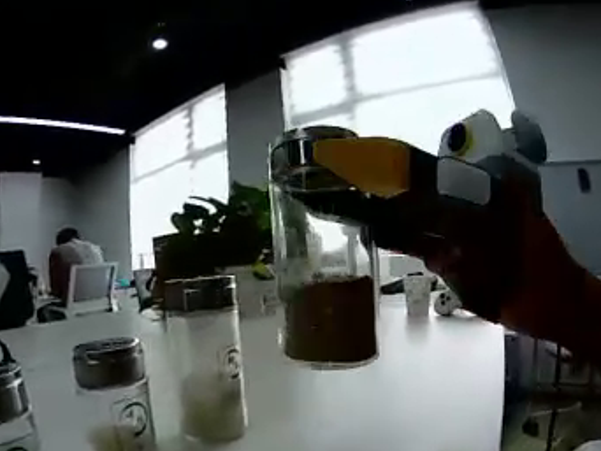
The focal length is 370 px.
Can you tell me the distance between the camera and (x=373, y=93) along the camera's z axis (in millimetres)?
2574

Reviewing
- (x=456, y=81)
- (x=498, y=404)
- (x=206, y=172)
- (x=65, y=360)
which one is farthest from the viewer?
(x=206, y=172)

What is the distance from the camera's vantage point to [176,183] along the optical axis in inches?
145.15

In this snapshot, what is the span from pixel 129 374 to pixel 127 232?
14.382 feet

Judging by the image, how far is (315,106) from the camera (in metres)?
2.836

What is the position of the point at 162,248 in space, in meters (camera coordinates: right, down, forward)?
(-0.428, 0.062, 1.099)

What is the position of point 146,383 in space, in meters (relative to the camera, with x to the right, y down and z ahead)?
(-0.091, 0.091, 0.190)

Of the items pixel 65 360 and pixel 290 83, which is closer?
pixel 65 360

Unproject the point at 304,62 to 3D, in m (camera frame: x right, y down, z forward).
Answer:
(0.066, -1.384, 2.905)

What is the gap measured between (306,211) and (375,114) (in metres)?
2.568

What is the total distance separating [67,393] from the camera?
1.047ft

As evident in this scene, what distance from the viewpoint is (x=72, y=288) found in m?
2.165

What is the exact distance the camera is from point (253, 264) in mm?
960

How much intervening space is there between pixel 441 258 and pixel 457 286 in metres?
0.024

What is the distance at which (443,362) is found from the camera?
1.349 feet

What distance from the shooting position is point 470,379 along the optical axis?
0.335 metres

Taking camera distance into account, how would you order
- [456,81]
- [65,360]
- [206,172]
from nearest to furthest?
[65,360], [456,81], [206,172]

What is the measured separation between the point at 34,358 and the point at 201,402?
1.492 feet

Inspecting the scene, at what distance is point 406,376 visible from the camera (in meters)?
0.367

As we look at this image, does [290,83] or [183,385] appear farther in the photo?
[290,83]

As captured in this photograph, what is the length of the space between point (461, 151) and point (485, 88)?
2374mm

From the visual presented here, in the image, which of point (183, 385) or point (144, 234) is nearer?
point (183, 385)

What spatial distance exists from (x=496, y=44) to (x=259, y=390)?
264.6 centimetres
